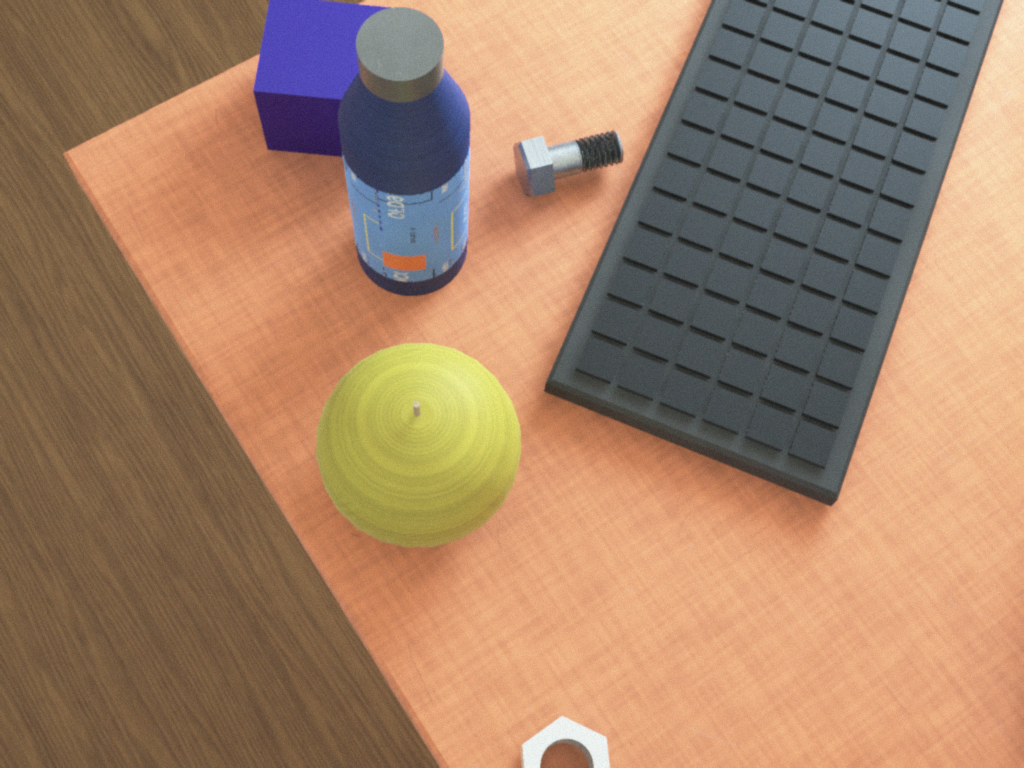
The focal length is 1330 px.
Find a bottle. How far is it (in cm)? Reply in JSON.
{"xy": [406, 155], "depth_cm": 47.9}
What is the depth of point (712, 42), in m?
0.62
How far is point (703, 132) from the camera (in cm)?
60.4
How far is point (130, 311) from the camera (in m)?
1.31
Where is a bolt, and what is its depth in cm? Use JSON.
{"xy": [563, 159], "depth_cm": 59.0}
